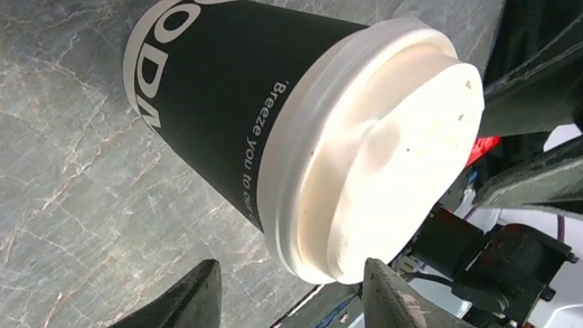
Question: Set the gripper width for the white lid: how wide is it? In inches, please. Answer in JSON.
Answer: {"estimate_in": 3.0}

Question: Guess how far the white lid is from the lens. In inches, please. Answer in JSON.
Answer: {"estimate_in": 4.7}

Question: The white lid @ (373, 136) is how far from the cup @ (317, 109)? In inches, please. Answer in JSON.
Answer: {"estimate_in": 0.6}

